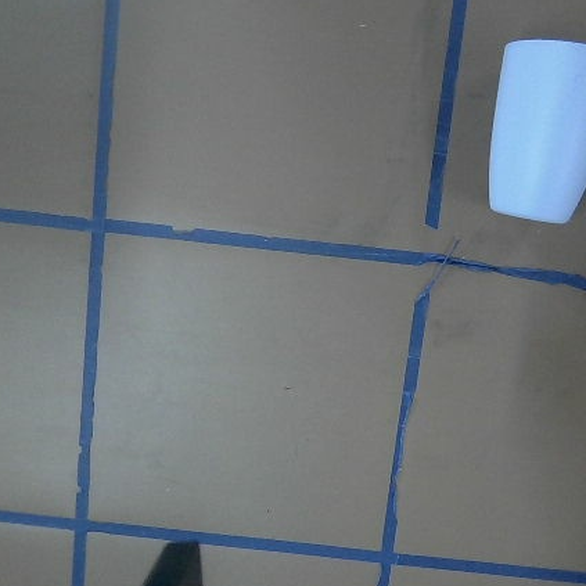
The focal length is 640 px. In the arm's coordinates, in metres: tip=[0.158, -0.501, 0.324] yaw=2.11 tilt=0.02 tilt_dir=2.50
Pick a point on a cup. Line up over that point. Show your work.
Cup: pixel (558, 86)
Spot straight below the gripper: (355, 356)
Offset right in the image ≈ 0.128 m
Offset up in the image ≈ 0.175 m
Image right, in the arm's axes = (cos(yaw), sin(yaw)) = (cos(2.11), sin(2.11)) = (-0.513, 0.858)
Image up, in the arm's axes = (-sin(yaw), cos(yaw)) = (-0.858, -0.513)
Move = offset right × image right + offset up × image up = 0.128 × (-0.513, 0.858) + 0.175 × (-0.858, -0.513) = (-0.216, 0.020) m
Goal = tip + move = (0.158, -0.501) + (-0.216, 0.020) = (-0.058, -0.481) m
Length of the move = √((-0.216)² + 0.020²) = 0.217 m
Lined up already (within 0.02 m)? 0.217 ≥ 0.02, so no
